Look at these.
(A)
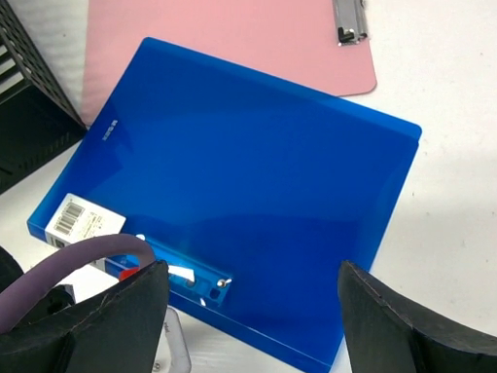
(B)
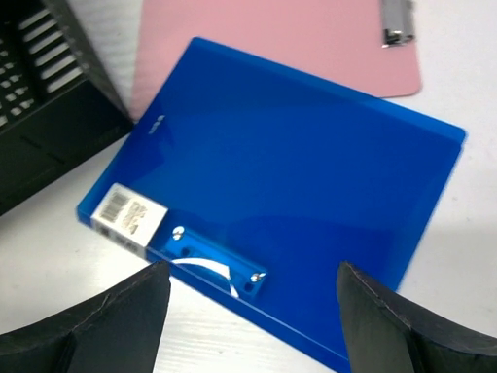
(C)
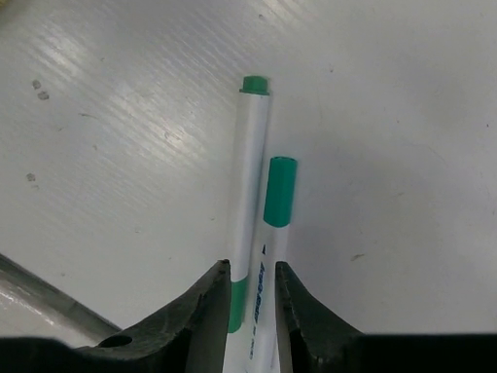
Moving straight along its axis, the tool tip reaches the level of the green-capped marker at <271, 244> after 3cm.
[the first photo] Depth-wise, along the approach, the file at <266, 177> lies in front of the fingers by 18cm.
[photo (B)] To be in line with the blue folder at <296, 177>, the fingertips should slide 3cm right.
